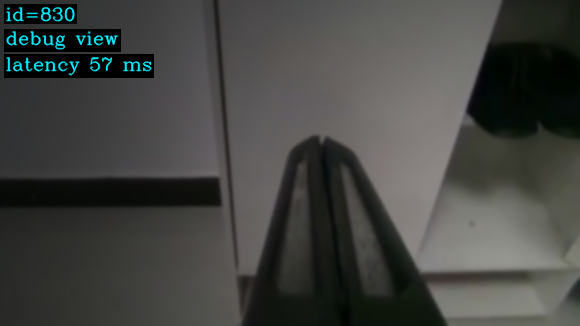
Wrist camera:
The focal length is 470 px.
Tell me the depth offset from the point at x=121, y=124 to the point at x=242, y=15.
Approx. -39.7 centimetres
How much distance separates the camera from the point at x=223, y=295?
Approx. 76.1 centimetres
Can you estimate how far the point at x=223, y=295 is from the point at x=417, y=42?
Approx. 52.4 centimetres
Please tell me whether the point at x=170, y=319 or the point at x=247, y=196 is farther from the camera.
The point at x=170, y=319
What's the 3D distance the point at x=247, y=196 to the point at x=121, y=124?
Approx. 36.9 centimetres
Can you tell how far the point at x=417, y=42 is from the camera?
Approx. 41.6 centimetres
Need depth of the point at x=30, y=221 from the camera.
Approx. 86.2 centimetres
